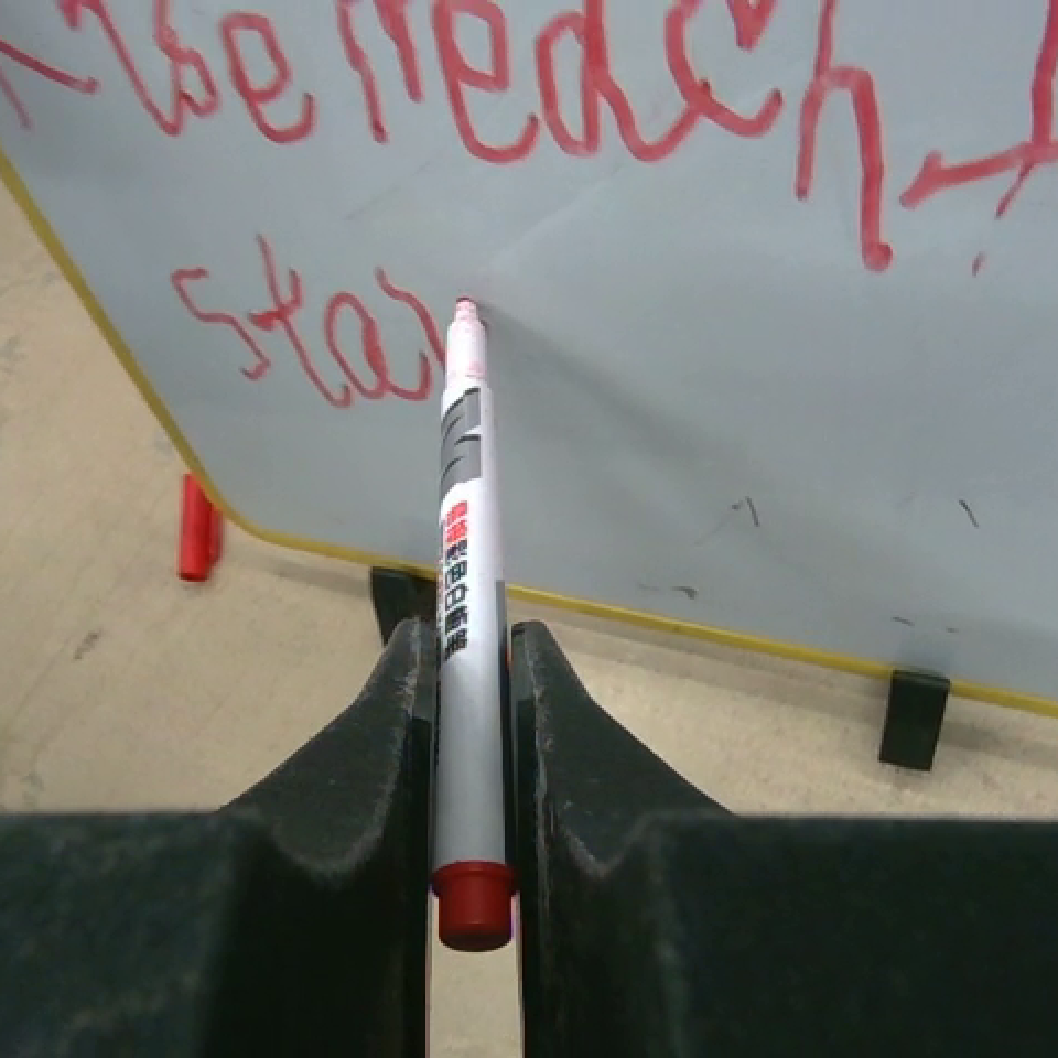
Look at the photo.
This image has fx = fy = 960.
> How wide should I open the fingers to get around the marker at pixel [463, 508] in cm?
1.0
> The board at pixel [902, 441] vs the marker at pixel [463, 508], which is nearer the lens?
marker
